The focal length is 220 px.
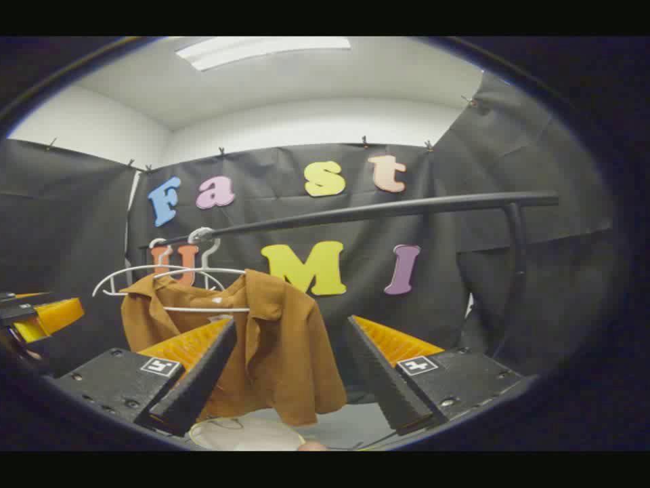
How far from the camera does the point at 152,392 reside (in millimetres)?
42

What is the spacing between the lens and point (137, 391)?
3.9cm

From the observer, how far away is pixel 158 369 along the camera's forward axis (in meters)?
0.058

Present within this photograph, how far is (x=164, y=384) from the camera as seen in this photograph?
0.049m

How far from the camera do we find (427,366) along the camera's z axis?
7.7cm

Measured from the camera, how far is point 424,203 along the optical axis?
19.4 cm
